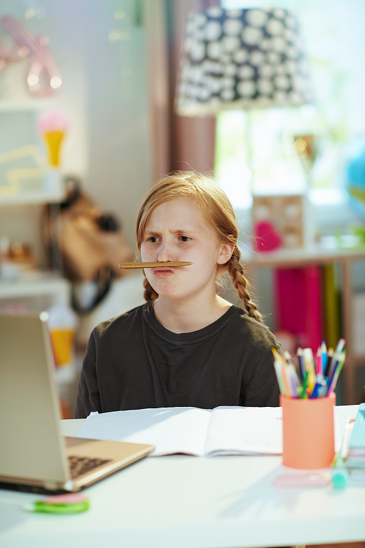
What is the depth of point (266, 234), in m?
3.731
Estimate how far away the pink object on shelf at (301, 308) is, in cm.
395.5
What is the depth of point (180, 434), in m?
1.906
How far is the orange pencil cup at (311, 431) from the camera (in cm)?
176.8
